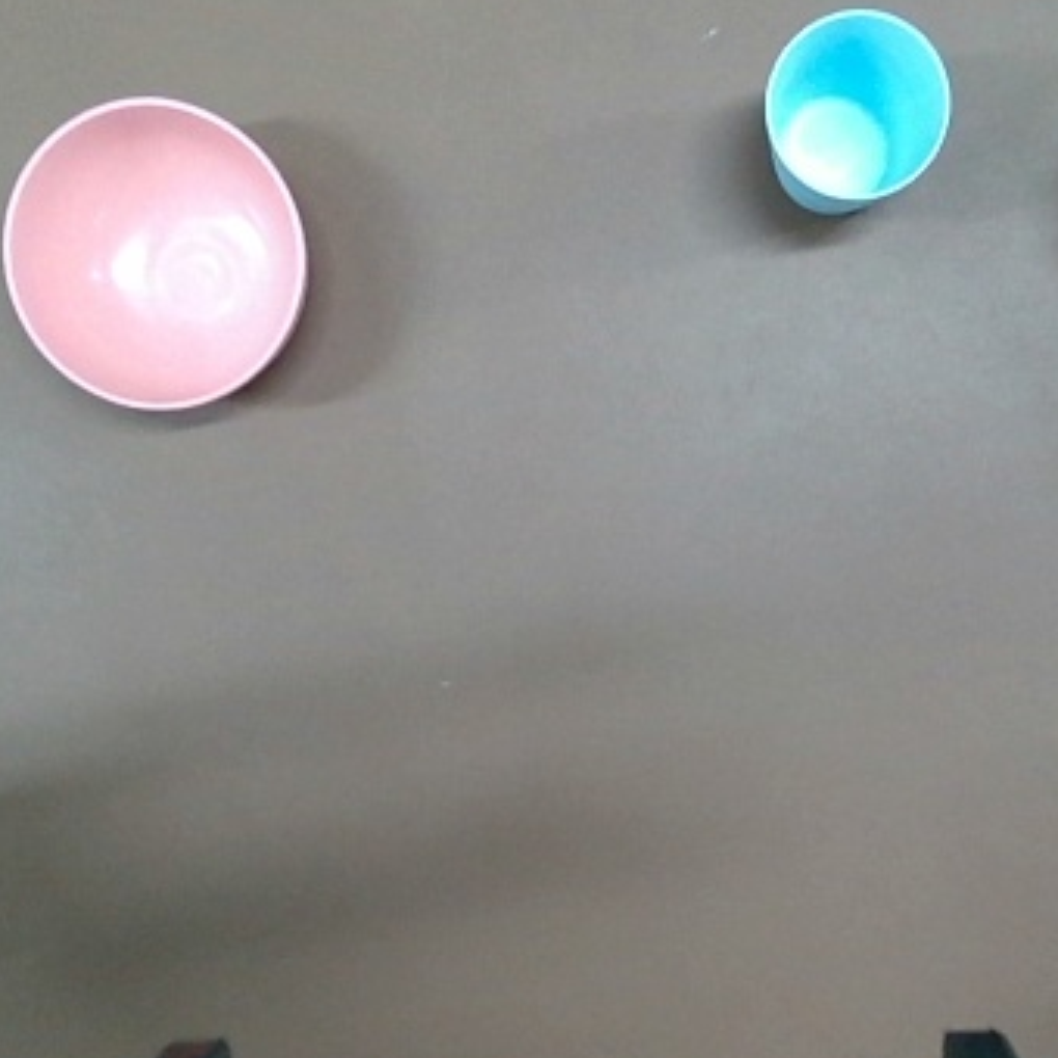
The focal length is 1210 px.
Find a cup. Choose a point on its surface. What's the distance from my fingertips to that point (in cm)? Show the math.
Where the fingertips would meet: at (594, 1050), depth ≈ 16.4 cm
Cup: at (857, 101), depth ≈ 55.8 cm
Ahead = object depth − fingertip depth = 55.8 − 16.4 = 39.4 cm
Right of the fingertips ≈ 9.6 cm
Down from the fingertips ≈ -29.7 cm
Straight-line distance = √(ahead² + right² + down²) = √(39.4² + 9.6² + (-29.7)²) = 50.3 cm
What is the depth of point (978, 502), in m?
0.59
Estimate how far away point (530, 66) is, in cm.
56.8
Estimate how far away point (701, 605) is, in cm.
60.3
